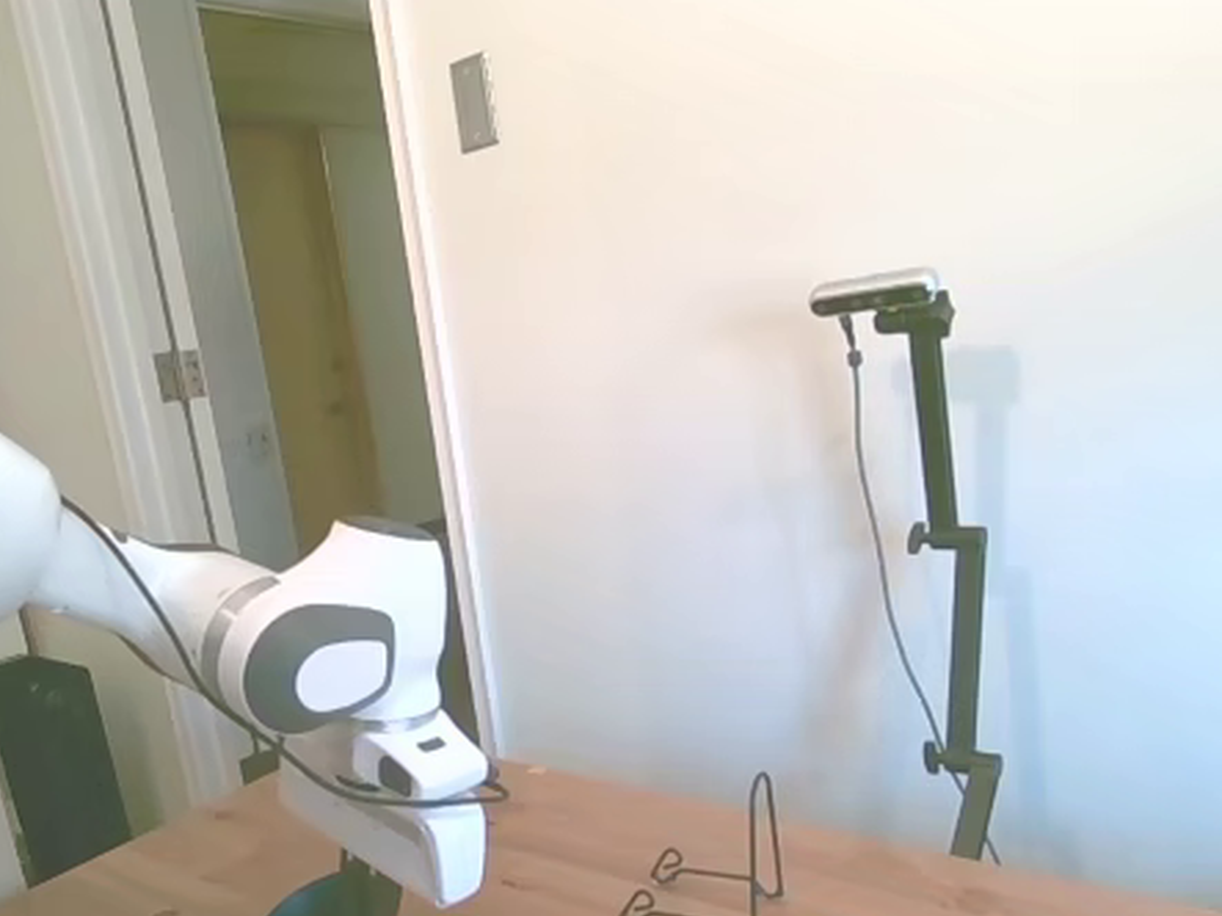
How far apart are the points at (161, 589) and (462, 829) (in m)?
0.257
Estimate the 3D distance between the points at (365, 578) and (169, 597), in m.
0.131
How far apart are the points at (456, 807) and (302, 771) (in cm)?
16.2
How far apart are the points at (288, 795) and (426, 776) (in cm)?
18.6
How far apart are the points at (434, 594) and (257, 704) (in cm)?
14.6
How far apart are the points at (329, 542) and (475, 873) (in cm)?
24.9
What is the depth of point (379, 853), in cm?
78.5
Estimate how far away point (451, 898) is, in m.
0.739
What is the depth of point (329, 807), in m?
0.820
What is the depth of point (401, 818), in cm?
76.4
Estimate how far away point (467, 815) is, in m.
0.742
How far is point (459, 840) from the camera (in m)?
0.735
